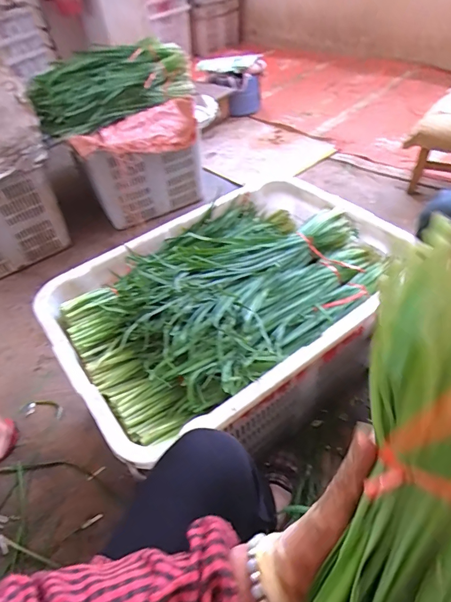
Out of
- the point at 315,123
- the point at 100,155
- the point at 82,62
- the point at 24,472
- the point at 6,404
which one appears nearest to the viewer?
the point at 24,472

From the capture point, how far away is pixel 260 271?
0.801 meters

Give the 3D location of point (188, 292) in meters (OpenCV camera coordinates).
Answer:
(-0.067, -0.016, 0.735)

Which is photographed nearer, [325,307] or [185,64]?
[325,307]

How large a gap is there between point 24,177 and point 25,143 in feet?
0.440

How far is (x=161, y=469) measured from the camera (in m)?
0.465

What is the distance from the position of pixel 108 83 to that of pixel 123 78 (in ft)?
0.241

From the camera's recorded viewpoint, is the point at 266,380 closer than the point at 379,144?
Yes

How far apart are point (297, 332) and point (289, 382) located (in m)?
0.090

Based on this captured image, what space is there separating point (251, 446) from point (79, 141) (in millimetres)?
982

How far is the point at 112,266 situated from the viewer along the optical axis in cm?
85.8

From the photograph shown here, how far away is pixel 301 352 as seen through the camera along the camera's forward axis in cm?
63.7

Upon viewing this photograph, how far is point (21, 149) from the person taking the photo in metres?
1.239

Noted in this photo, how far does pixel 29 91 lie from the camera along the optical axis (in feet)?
4.443

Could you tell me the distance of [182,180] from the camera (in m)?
1.527

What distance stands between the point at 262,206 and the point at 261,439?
22.38 inches

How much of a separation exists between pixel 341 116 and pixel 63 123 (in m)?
1.485

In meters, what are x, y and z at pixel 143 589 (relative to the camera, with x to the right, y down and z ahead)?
(-0.058, 0.204, 0.282)

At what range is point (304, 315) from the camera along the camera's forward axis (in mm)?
742

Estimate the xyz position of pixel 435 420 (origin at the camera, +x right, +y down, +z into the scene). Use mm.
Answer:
(111, 64, 212)

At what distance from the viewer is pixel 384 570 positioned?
0.211 meters

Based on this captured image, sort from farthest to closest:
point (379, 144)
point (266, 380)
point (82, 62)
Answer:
point (379, 144) > point (82, 62) > point (266, 380)

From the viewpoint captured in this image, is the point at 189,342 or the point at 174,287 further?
the point at 174,287
